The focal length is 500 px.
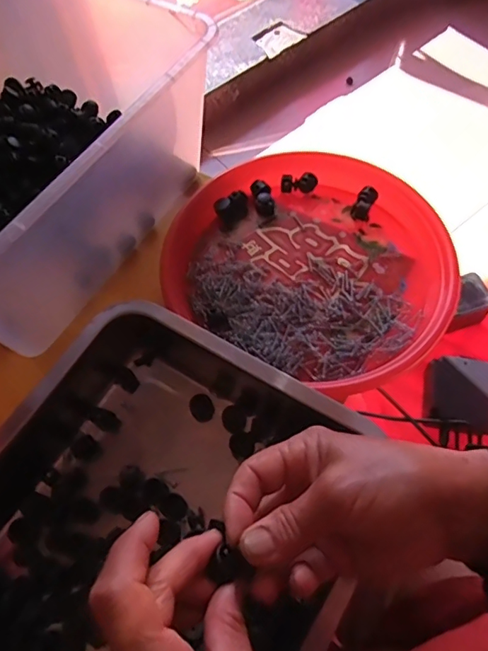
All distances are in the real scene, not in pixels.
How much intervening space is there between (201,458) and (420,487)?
0.178 meters

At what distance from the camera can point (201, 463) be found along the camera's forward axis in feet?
1.196

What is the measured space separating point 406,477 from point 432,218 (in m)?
0.268

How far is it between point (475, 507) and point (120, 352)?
27.4 cm

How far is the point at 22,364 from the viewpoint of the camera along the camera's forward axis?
0.411 meters

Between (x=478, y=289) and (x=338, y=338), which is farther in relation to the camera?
(x=478, y=289)

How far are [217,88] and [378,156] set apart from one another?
1.622 feet

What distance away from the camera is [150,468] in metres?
0.367

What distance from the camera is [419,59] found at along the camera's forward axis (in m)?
1.332

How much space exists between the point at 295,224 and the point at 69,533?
31.1 centimetres

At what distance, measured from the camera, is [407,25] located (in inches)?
60.62

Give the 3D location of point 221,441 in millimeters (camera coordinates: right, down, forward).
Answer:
(-17, 86, 370)

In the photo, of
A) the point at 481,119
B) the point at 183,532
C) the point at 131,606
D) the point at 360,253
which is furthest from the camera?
the point at 481,119

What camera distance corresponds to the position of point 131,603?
0.184 meters

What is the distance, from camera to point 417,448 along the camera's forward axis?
249 millimetres

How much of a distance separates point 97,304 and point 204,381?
118 mm

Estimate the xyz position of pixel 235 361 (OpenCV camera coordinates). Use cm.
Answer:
(-0.6, 2.5, 34.6)

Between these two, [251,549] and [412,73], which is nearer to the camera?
[251,549]

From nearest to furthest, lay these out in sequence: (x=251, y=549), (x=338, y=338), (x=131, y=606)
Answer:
(x=131, y=606) < (x=251, y=549) < (x=338, y=338)

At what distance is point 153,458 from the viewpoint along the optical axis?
1.220 ft

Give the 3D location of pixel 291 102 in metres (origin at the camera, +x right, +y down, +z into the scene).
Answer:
(0.120, -0.569, 1.275)

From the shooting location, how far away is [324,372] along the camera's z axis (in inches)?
15.08

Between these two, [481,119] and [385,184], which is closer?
[385,184]
